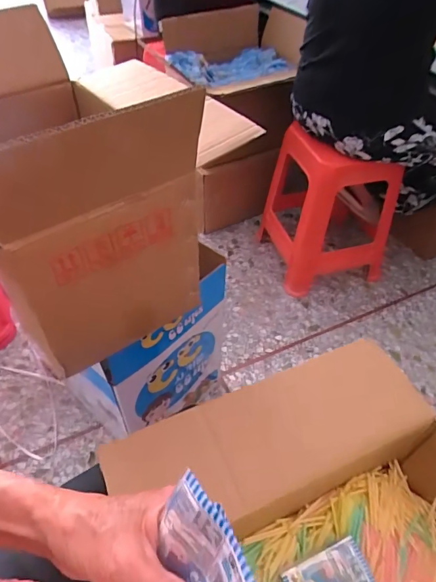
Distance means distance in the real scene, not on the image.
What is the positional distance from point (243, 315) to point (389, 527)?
2.865ft

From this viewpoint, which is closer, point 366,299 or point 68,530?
point 68,530

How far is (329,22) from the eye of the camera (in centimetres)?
98.5

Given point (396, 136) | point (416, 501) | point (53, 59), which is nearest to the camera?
point (416, 501)

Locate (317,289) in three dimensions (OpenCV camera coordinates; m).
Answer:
(0.360, -0.006, 1.485)

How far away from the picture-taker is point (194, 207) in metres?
0.591

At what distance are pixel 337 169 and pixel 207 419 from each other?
897 mm

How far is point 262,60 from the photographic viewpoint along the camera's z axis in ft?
4.892

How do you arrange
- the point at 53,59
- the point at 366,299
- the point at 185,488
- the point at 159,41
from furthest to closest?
the point at 159,41, the point at 366,299, the point at 53,59, the point at 185,488

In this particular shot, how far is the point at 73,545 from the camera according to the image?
244 mm

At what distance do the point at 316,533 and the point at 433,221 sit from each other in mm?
1580

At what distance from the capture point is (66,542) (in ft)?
0.810

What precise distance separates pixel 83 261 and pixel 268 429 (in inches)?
12.17

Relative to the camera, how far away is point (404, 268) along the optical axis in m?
1.554

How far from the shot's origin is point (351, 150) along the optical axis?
110.3cm

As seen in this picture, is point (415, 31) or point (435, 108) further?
point (435, 108)

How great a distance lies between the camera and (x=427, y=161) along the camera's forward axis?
1.116 metres

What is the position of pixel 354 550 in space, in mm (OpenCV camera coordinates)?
(176, 332, 526)

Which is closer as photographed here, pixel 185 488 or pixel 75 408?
pixel 185 488

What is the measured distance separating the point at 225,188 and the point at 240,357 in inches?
27.50

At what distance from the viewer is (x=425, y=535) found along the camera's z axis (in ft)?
1.757

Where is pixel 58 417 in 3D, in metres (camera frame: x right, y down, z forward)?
(-0.438, 0.346, 1.124)

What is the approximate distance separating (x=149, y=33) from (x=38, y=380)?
4.764 ft
